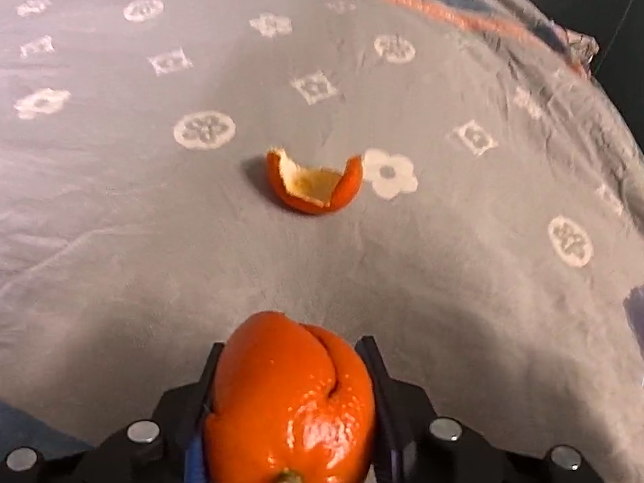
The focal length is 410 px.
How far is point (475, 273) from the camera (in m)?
0.238
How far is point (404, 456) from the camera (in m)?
0.073
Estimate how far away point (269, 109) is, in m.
0.308
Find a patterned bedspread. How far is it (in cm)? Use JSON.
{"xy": [17, 214], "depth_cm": 20.8}
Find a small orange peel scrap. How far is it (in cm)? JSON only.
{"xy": [308, 190], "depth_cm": 24.2}
